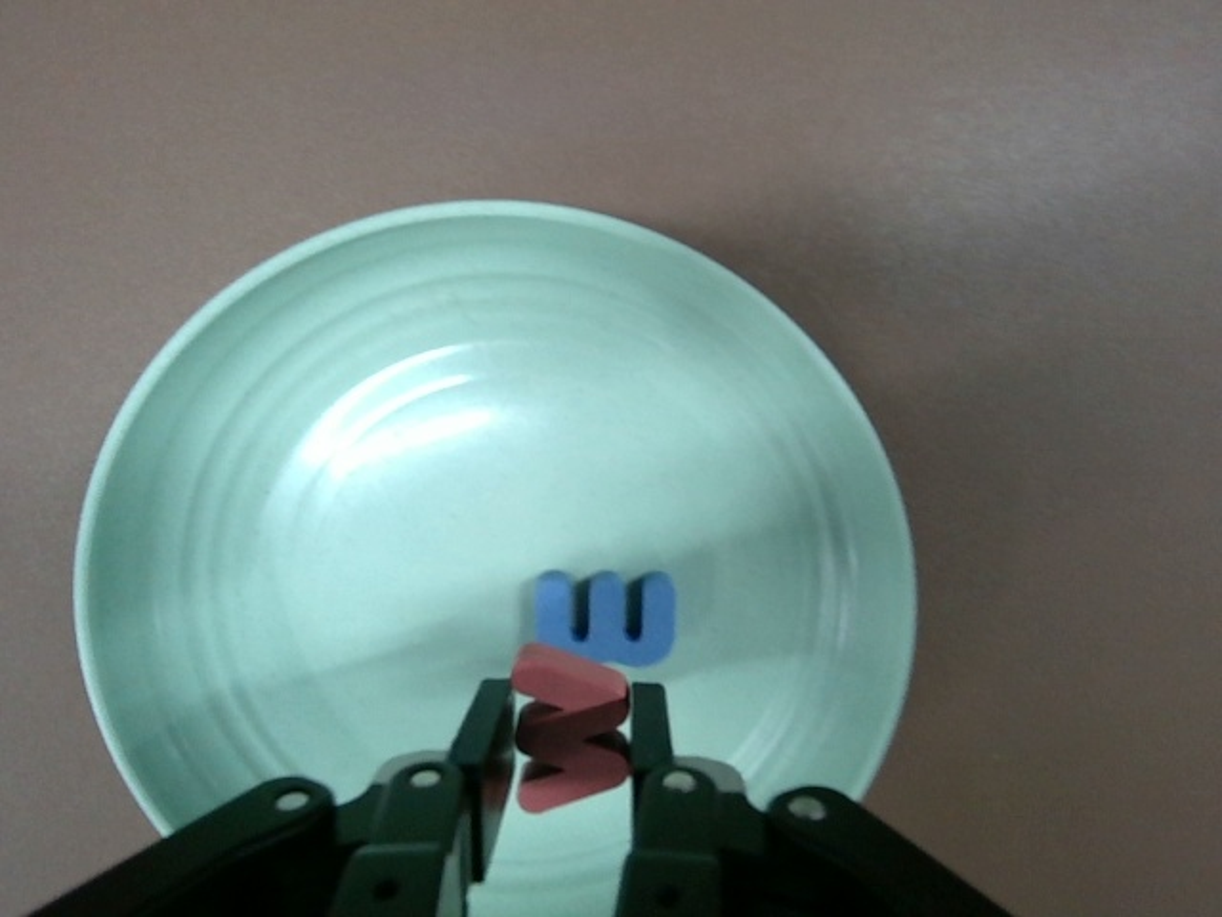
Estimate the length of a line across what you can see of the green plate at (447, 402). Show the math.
Real size ≈ 18.8 cm
Edge pixels: (81, 527), (896, 490)
Size in the image = √((896 - 81)² + (527 - 490)²) = 816 px
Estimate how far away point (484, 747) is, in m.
0.131
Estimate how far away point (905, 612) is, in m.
0.180
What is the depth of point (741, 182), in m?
0.186
